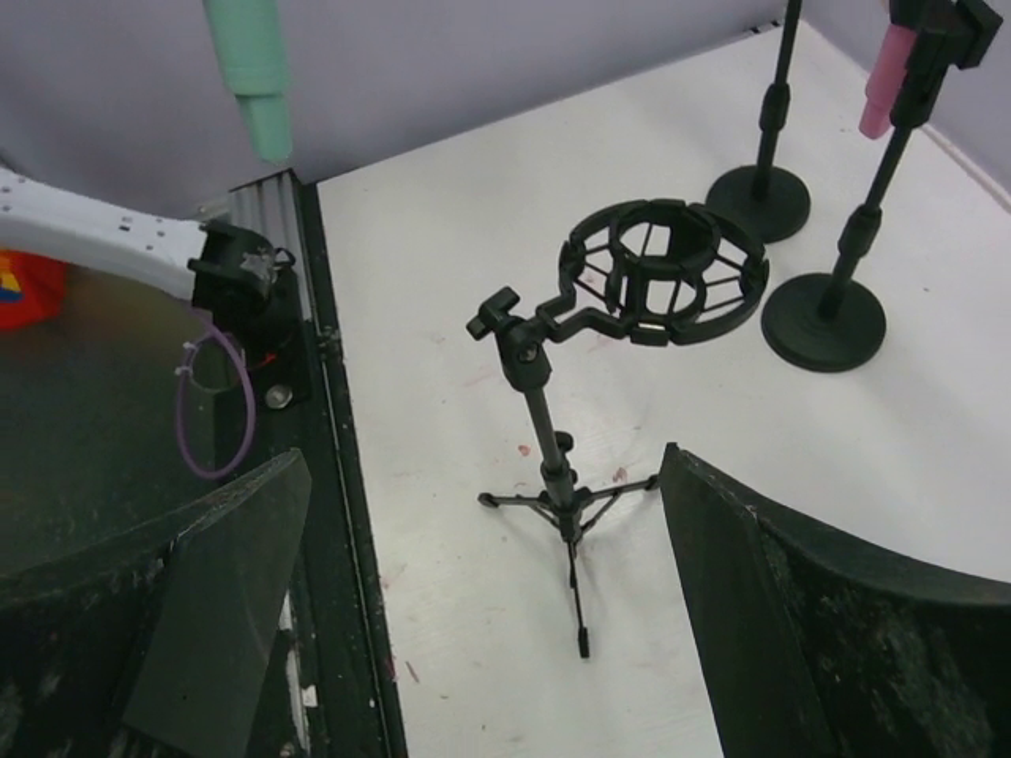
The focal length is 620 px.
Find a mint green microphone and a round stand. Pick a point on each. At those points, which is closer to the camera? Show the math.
Mint green microphone: pixel (247, 38), depth: about 28.5 cm
Round stand: pixel (777, 217), depth: about 65.5 cm
Depths: 28.5 < 65.5
Answer: mint green microphone
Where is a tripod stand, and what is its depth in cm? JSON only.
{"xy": [563, 506], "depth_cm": 44.2}
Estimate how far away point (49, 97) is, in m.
0.707
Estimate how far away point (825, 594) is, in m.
0.073
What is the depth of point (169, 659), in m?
0.087
